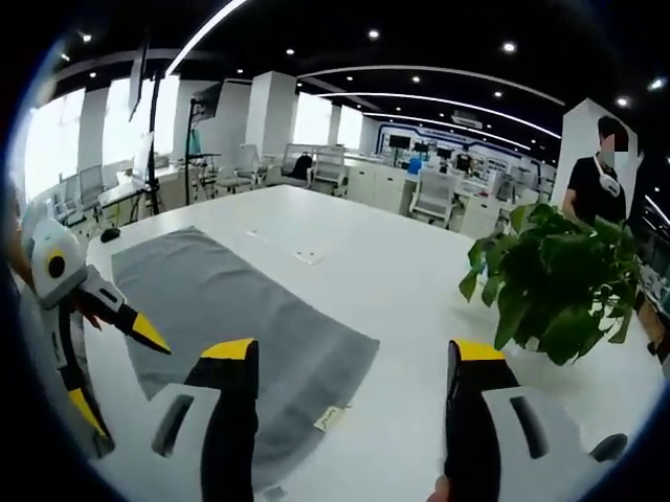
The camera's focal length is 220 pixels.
Operator: the depth at the spot at pixel <365, 67>? In feet, please. A rough figure will do. Say it as you would aloud.
Robot: Eleven feet
Operator: Of the spot at pixel <166, 234> and the spot at pixel <303, 134>, which has the smaller depth?
Robot: The spot at pixel <166, 234>
Operator: Compared with the spot at pixel <328, 361>, is the spot at pixel <190, 123> farther from the camera?
Robot: Yes
